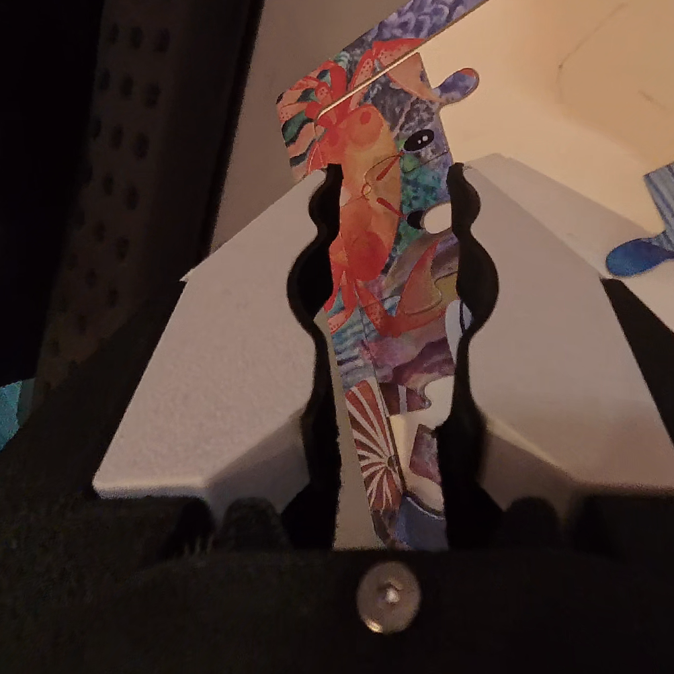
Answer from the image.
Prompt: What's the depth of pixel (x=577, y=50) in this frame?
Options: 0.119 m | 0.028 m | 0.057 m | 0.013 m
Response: 0.119 m

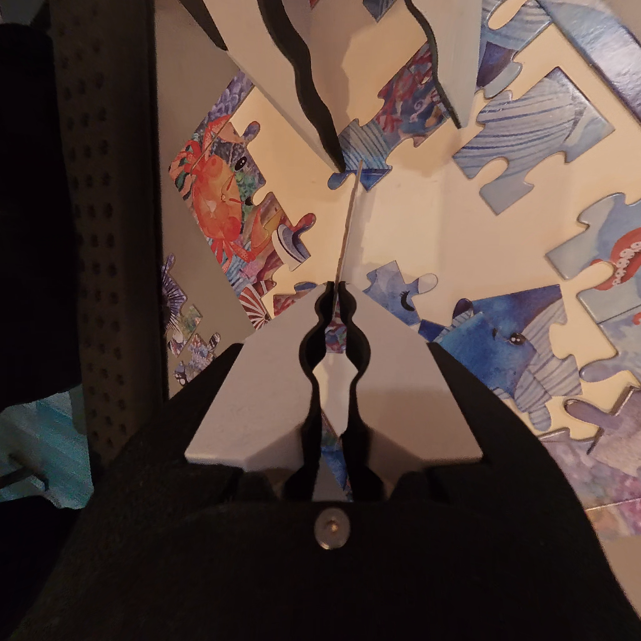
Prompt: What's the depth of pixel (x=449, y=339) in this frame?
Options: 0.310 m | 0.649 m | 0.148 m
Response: 0.148 m

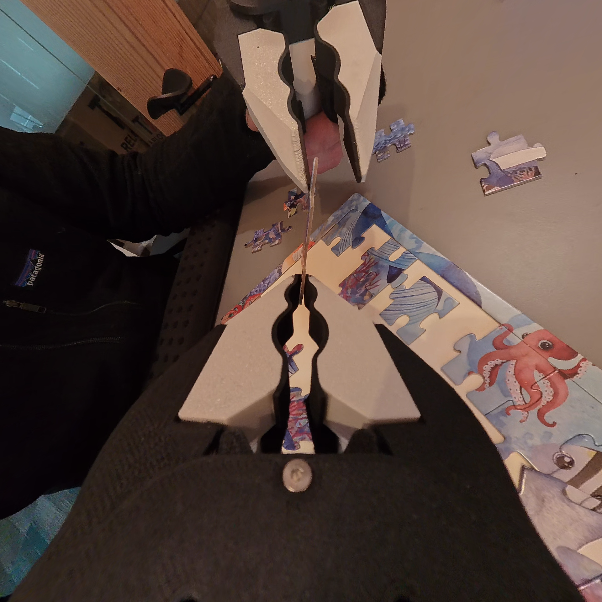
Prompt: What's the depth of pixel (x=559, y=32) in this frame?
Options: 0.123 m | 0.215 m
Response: 0.215 m

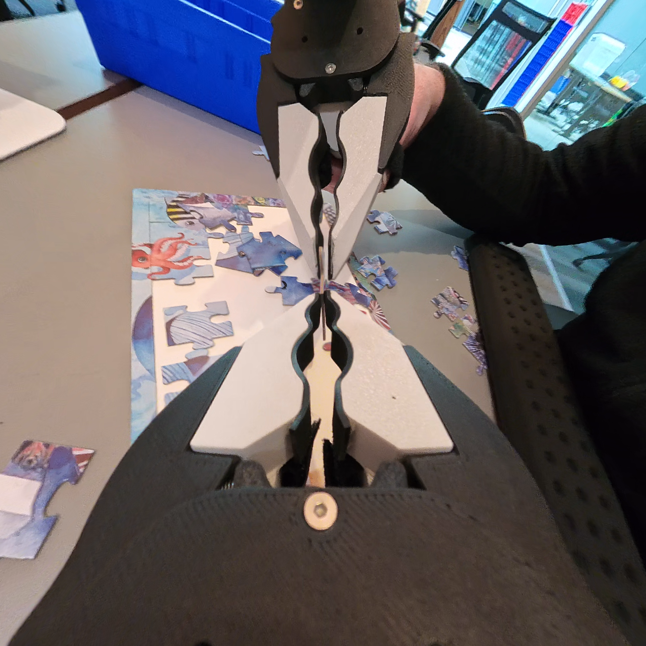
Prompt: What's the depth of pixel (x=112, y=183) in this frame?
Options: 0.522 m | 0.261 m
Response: 0.261 m

